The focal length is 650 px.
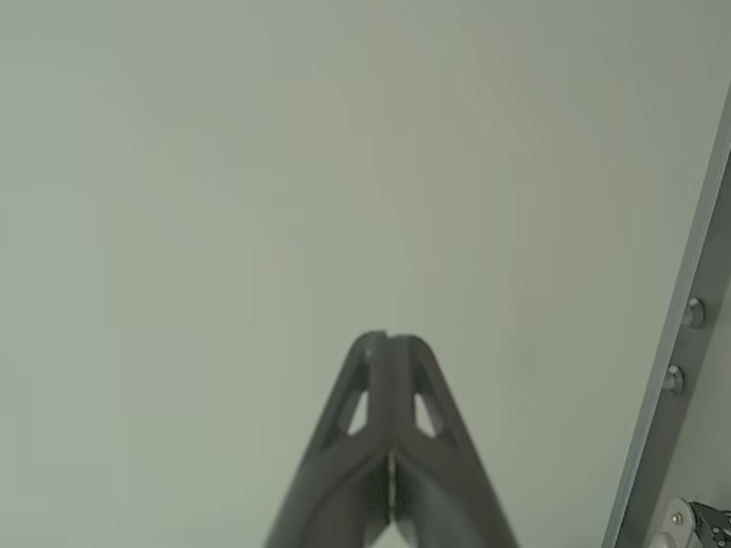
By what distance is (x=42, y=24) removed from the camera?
0.566 meters

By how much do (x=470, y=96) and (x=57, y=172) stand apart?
0.401m

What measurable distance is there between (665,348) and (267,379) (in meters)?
0.474

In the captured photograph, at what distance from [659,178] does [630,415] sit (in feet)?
1.028

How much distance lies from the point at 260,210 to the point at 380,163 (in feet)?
0.423

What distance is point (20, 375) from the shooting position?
0.706 metres

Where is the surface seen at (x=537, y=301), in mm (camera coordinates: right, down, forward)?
(193, 32, 724)

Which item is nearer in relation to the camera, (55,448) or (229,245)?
(229,245)

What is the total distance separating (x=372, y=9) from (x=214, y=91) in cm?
16.1

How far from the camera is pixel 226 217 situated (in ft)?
2.146

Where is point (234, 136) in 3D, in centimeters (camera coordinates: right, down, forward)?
(-12.4, -13.1, 62.1)

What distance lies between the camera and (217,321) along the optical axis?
0.702 metres

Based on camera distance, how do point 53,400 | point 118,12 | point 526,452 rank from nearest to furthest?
1. point 118,12
2. point 53,400
3. point 526,452

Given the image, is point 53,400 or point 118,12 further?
point 53,400

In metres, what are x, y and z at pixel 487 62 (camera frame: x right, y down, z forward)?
(0.113, -0.196, 0.608)

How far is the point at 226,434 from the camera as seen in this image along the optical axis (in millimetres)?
769

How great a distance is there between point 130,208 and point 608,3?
1.607 ft

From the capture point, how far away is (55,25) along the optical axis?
0.567m

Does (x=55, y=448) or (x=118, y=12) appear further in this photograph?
(x=55, y=448)

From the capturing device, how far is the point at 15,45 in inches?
22.47

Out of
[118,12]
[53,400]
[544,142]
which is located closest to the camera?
[118,12]

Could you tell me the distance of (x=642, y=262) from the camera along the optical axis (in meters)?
0.713

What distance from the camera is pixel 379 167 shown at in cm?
64.5
